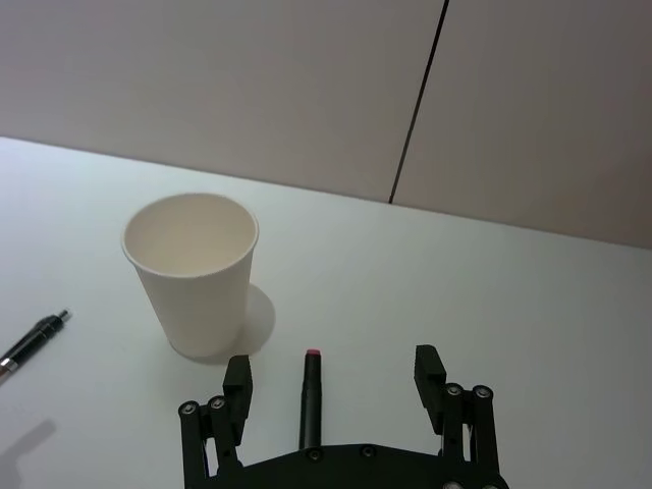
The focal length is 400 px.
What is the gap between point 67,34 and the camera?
1.356ft

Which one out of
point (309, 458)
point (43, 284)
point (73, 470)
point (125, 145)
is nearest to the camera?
point (309, 458)

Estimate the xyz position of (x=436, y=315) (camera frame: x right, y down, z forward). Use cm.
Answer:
(11.0, 6.9, 39.2)

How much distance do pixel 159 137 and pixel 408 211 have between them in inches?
12.55

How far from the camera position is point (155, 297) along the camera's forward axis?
0.893 feet

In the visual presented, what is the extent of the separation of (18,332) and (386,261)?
1.116ft

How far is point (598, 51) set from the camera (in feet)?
1.194

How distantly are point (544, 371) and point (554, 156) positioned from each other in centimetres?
23.3

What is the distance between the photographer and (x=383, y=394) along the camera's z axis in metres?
0.324

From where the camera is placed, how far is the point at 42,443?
268mm

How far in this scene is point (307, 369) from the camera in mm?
319

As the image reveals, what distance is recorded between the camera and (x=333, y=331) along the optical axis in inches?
14.25

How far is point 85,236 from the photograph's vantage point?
40.4cm

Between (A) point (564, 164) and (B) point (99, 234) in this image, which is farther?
(A) point (564, 164)

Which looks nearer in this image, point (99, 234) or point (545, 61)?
point (545, 61)

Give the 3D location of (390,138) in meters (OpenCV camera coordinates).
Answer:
(0.075, -0.121, 0.451)

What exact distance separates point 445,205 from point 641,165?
0.208m
